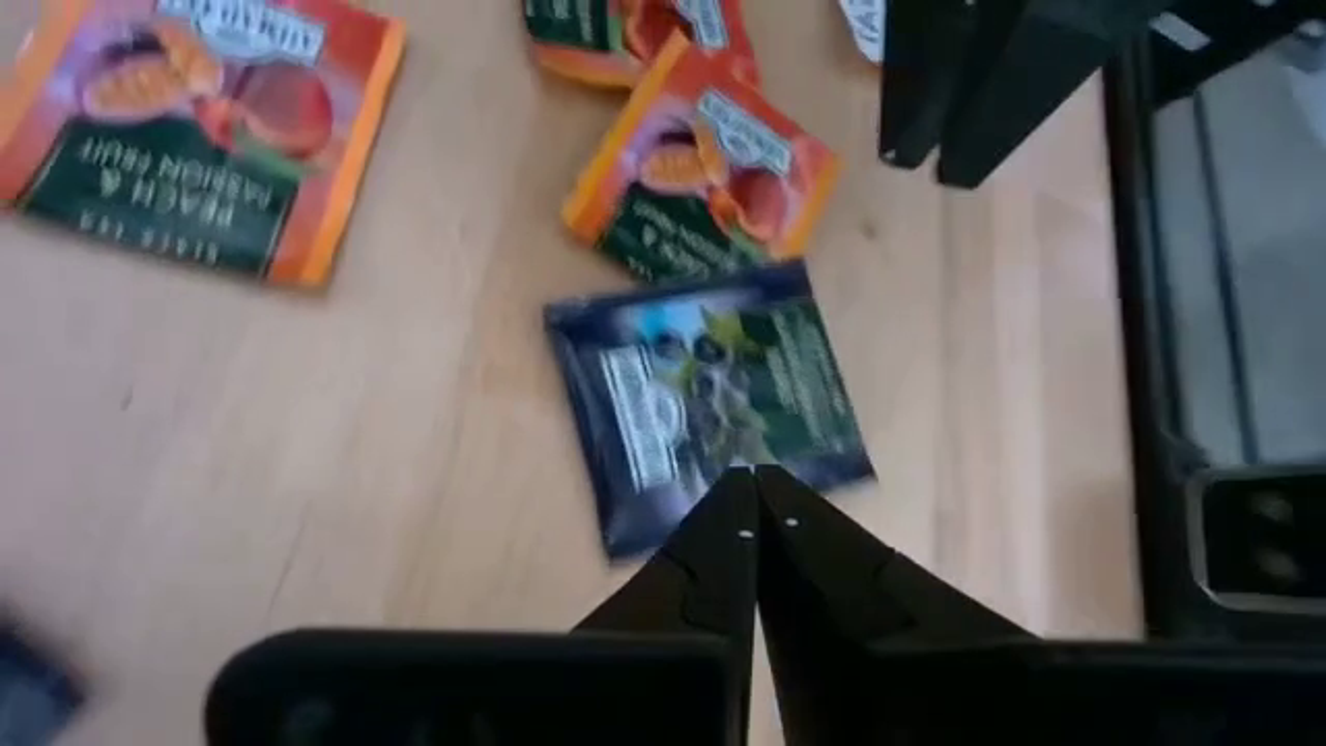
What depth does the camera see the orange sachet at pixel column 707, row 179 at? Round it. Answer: Roughly 7 inches.
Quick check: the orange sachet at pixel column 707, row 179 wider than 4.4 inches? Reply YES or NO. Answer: NO.
